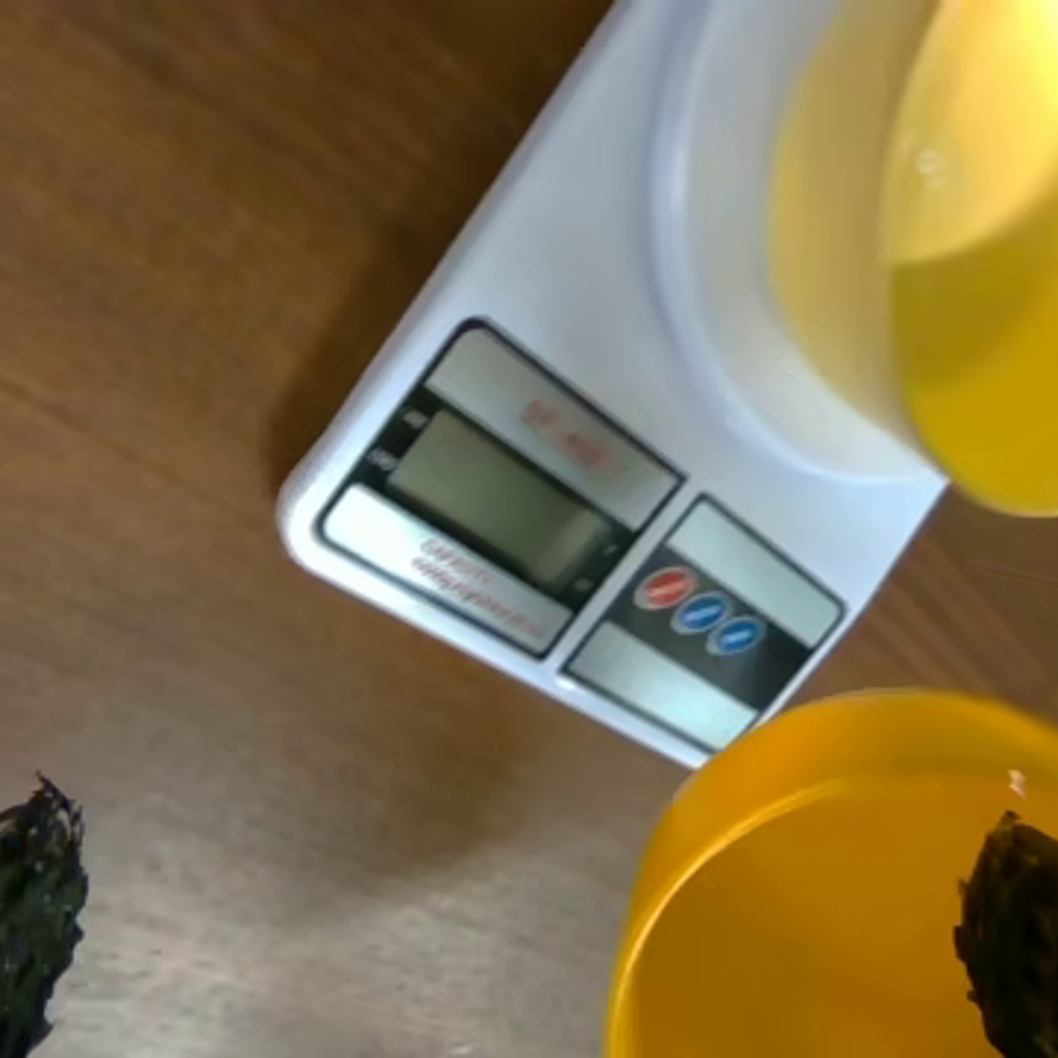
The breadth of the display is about 1.8 centimeters.
